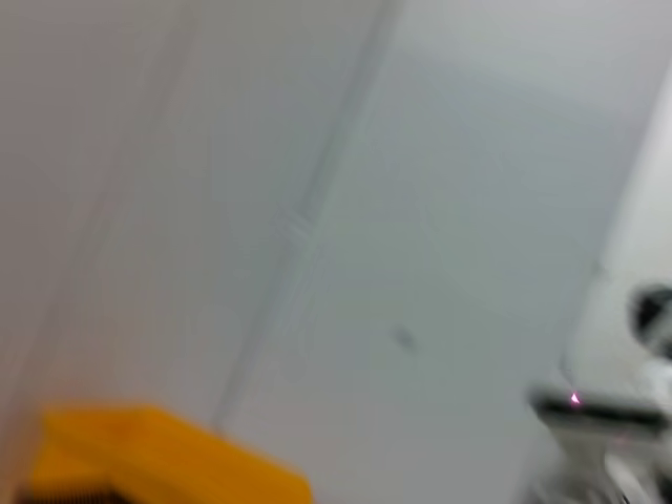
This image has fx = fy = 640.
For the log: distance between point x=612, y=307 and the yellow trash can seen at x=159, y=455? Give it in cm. 211 cm
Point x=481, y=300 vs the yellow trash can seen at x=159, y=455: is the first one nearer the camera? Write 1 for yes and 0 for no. 0
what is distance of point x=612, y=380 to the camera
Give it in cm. 231 cm
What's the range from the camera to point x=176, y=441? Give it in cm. 60 cm
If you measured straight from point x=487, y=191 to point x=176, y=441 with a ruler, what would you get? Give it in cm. 52 cm
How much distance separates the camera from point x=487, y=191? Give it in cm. 87 cm
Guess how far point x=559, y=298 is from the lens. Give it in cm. 84 cm
